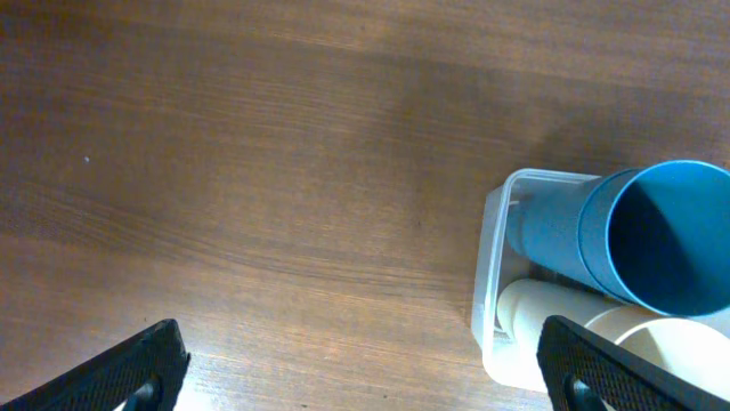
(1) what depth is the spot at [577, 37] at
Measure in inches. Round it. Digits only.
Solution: 17
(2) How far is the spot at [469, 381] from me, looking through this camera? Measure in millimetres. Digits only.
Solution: 406
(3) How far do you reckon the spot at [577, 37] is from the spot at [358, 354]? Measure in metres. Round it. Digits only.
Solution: 0.44
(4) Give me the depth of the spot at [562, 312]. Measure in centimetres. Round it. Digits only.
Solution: 27
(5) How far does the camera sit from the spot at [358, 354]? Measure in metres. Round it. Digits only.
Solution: 0.41
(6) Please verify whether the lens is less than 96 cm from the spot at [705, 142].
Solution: Yes
